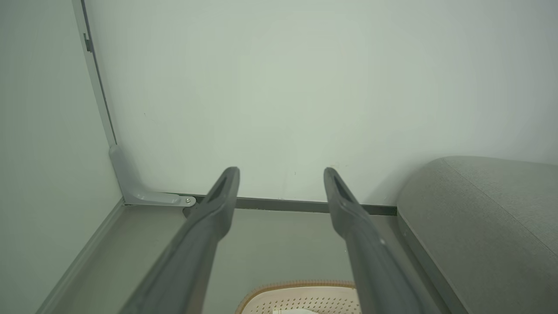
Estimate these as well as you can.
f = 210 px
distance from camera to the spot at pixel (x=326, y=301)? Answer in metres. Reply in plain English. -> 0.441m or so.
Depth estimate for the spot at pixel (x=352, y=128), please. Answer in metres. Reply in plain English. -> It's about 0.608m away.
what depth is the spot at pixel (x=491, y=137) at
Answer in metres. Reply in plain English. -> I'd estimate 0.650m.
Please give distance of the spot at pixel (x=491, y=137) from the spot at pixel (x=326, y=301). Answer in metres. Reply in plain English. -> approx 0.719m
